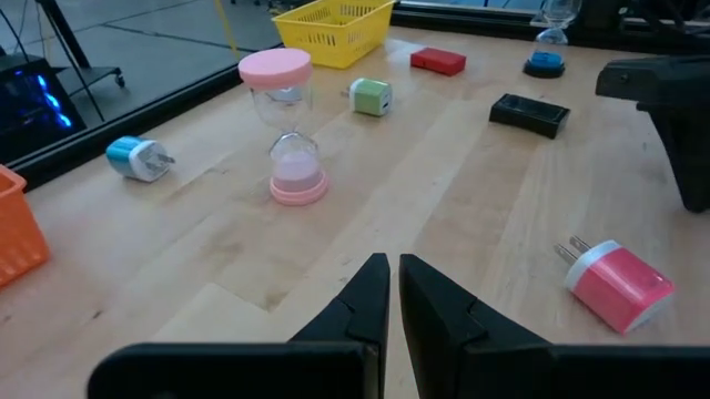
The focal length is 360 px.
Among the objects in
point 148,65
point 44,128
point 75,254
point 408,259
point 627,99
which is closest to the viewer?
point 408,259

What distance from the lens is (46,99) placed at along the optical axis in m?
1.82

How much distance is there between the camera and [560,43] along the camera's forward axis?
16.05 inches

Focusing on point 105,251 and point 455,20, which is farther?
point 455,20

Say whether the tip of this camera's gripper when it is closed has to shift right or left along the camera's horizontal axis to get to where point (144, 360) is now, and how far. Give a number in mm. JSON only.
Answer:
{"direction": "left", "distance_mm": 31}

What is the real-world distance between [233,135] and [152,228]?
0.425 feet

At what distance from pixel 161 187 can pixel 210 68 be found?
9.762 ft

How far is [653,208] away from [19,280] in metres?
0.41

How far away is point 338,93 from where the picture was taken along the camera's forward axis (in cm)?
41.0

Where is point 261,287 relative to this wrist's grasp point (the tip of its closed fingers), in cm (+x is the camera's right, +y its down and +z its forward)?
(-6.6, 3.0, 9.9)

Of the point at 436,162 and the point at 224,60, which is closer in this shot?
the point at 436,162

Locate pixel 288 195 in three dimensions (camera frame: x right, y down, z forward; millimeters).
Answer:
(-50, -6, 260)

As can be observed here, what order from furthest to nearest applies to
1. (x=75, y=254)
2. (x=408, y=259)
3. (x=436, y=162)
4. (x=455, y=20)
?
(x=455, y=20), (x=436, y=162), (x=75, y=254), (x=408, y=259)

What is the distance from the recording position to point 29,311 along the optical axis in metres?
0.20

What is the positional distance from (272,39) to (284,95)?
355.6 cm

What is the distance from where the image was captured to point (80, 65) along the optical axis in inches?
100.60

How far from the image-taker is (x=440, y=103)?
37.8cm

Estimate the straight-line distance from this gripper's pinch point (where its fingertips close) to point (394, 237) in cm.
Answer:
12.5

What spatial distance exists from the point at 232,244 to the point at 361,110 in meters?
0.20

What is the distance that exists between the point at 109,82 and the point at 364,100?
319.6 centimetres

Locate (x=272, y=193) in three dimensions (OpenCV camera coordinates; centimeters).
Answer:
(-6.4, -0.8, 26.9)

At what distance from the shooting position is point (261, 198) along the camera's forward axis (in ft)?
0.89

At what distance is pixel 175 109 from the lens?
0.39m

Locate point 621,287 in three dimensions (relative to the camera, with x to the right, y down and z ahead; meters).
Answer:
(0.124, 0.039, 0.167)

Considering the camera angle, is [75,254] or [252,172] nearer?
[75,254]

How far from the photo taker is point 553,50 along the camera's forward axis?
0.41 m

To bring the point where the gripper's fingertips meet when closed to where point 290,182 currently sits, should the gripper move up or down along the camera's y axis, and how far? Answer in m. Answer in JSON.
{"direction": "up", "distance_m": 0.034}
